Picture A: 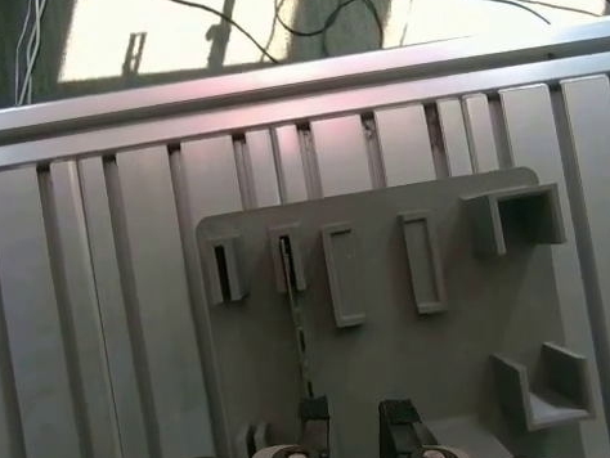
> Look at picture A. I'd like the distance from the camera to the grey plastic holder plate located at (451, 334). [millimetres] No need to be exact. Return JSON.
{"estimate_mm": 298}
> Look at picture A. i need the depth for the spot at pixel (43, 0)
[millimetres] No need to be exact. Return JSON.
{"estimate_mm": 1163}
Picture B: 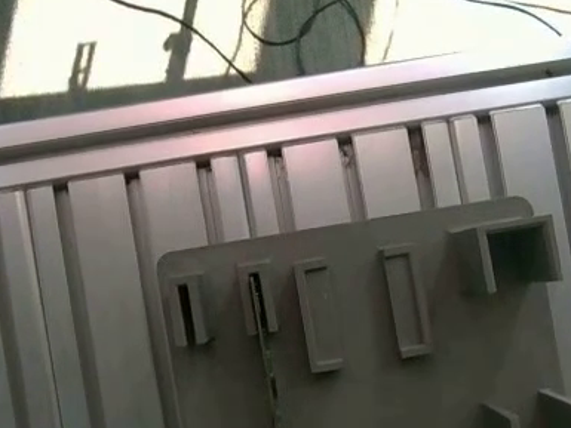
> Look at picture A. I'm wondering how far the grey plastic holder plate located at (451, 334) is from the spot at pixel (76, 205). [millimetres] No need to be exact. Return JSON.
{"estimate_mm": 237}
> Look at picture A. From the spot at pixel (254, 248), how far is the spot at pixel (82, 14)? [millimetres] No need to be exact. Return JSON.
{"estimate_mm": 1103}
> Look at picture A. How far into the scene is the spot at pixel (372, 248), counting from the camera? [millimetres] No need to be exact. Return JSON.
{"estimate_mm": 299}
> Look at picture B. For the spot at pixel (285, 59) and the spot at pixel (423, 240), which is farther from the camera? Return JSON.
{"estimate": "spot at pixel (285, 59)"}
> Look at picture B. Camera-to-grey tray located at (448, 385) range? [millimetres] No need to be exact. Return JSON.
{"estimate_mm": 307}
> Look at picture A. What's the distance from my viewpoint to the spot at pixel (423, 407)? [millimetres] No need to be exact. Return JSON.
{"estimate_mm": 297}
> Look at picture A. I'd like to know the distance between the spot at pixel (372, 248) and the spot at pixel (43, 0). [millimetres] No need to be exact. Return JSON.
{"estimate_mm": 1195}
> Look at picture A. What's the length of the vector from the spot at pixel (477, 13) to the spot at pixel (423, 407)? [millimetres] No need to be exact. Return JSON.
{"estimate_mm": 1098}
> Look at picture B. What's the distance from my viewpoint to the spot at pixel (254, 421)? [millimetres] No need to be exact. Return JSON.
{"estimate_mm": 305}
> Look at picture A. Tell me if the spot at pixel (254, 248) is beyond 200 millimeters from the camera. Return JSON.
{"estimate": true}
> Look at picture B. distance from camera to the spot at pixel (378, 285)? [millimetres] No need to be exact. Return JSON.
{"estimate_mm": 312}
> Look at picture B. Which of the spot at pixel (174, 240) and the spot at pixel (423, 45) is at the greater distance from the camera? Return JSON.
{"estimate": "spot at pixel (423, 45)"}
